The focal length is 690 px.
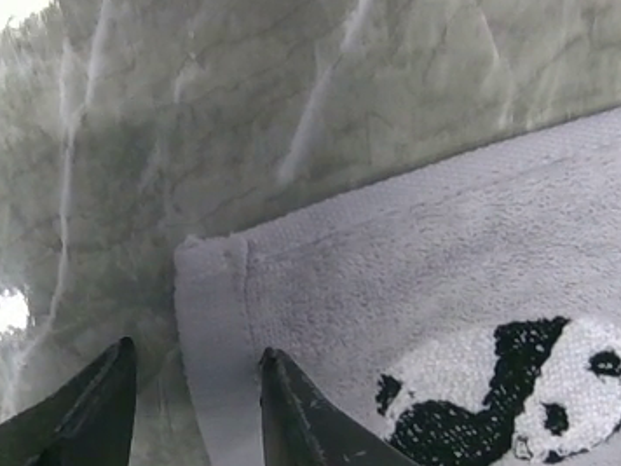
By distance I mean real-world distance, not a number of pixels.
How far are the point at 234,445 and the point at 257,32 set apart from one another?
94 millimetres

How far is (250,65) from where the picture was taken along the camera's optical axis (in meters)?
0.14

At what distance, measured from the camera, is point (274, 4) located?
0.437 ft

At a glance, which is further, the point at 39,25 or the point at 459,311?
the point at 459,311

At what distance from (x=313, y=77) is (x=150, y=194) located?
4.0cm

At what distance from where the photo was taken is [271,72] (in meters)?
0.14

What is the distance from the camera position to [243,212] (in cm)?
14.4

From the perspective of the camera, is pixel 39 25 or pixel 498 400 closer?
pixel 39 25

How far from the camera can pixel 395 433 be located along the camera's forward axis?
6.54 inches

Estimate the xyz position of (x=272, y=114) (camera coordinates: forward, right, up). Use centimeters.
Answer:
(13.9, -0.8, 2.4)

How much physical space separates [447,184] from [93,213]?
2.97 inches

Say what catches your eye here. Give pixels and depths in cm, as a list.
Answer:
- panda (506, 398): 17.0 cm

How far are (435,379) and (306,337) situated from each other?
3.4 centimetres

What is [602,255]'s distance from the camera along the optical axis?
0.542ft

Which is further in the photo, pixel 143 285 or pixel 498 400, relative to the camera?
pixel 498 400

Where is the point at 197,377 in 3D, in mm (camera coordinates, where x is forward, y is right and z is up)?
(153, -26, -33)

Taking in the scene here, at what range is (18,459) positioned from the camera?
0.258 ft

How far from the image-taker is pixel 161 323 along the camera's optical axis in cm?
14.7
